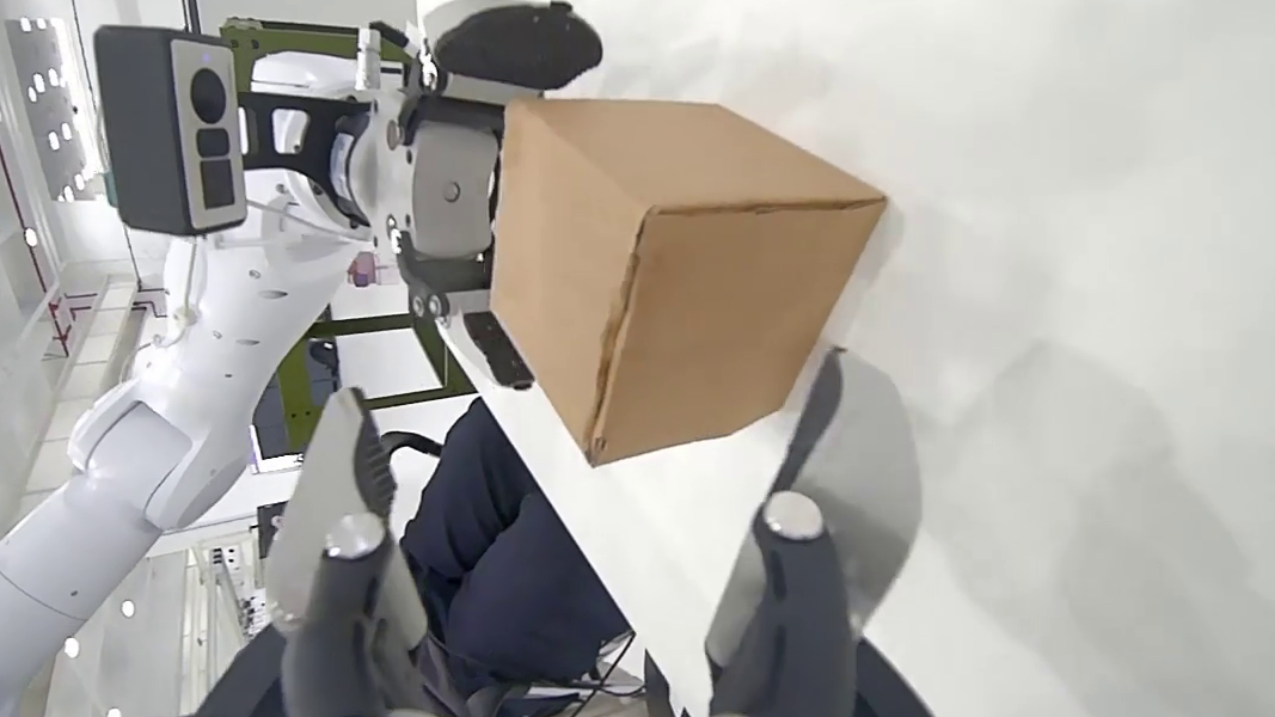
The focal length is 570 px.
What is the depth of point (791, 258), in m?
0.145
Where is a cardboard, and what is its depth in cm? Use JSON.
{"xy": [675, 259], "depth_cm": 12.9}
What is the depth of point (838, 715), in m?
0.063
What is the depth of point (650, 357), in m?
0.147
